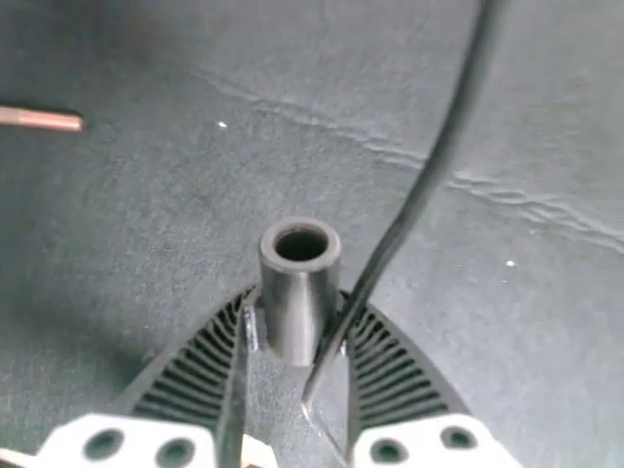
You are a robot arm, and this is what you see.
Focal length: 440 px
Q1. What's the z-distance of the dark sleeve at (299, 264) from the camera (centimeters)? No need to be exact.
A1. 10 centimeters.

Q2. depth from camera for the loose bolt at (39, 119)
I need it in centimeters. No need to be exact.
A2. 27 centimeters.

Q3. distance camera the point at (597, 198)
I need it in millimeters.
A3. 309 millimeters.

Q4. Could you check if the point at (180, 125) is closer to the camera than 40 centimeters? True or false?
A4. True.

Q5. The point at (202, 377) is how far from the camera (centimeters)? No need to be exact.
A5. 9 centimeters.

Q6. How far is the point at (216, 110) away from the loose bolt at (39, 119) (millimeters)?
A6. 108 millimeters.

